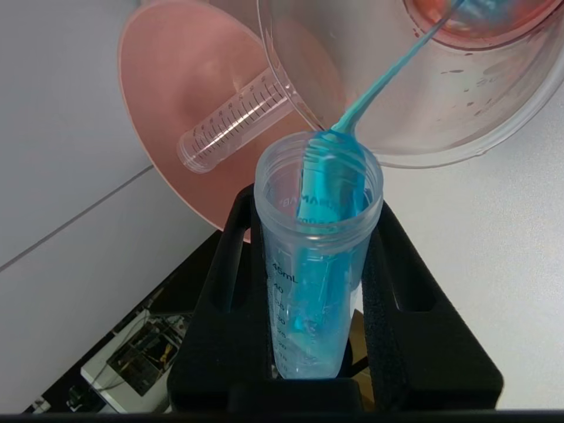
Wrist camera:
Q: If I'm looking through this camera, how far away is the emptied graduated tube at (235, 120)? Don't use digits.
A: nine inches
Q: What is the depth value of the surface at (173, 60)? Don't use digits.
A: nine inches
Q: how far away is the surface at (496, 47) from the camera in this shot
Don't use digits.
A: seven inches
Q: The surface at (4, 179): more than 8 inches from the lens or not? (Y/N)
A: Y
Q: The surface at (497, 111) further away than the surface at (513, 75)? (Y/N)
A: N
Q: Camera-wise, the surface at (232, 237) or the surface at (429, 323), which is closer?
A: the surface at (429, 323)
